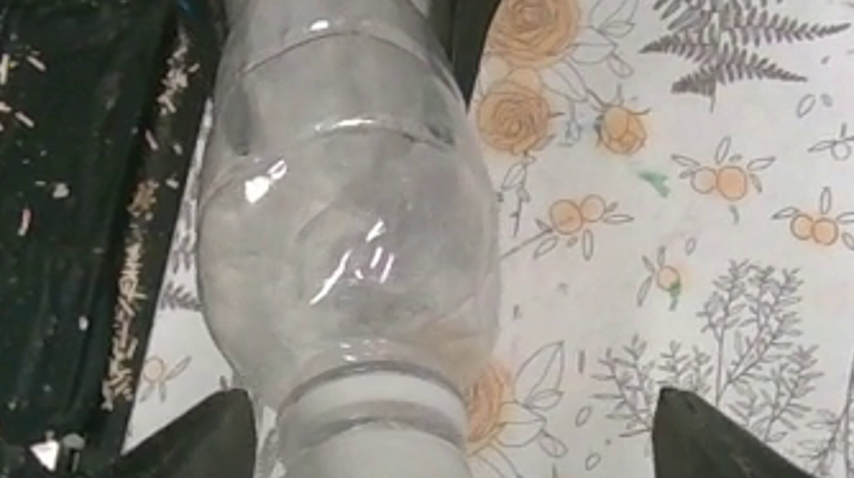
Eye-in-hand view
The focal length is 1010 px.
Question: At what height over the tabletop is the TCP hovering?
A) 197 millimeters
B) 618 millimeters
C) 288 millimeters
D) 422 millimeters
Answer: A) 197 millimeters

